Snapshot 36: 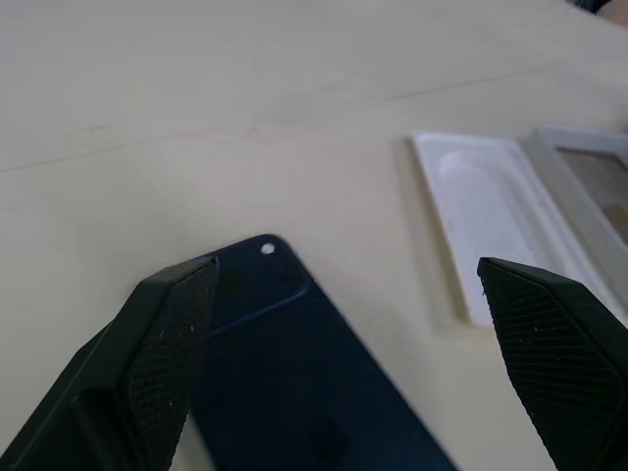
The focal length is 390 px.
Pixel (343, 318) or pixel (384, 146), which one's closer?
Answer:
pixel (343, 318)
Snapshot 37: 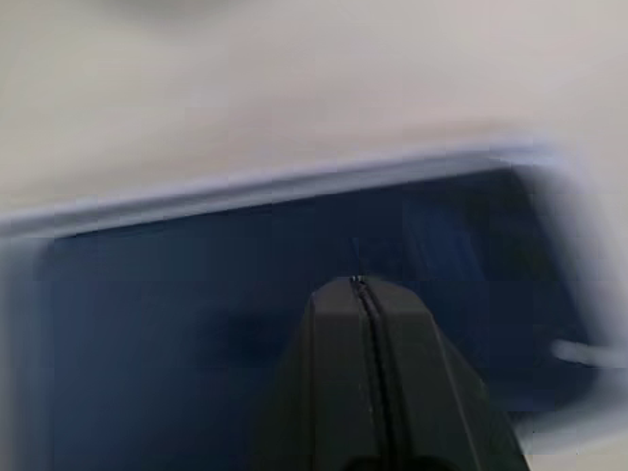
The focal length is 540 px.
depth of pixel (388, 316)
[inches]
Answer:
3 inches
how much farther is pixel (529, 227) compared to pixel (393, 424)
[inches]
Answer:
4 inches
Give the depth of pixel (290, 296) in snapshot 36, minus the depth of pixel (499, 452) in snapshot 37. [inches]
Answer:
5 inches
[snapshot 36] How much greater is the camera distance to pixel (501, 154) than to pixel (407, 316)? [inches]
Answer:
4 inches
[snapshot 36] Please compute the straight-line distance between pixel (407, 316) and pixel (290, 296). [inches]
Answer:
2 inches
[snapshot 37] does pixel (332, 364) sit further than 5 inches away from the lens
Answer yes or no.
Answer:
no
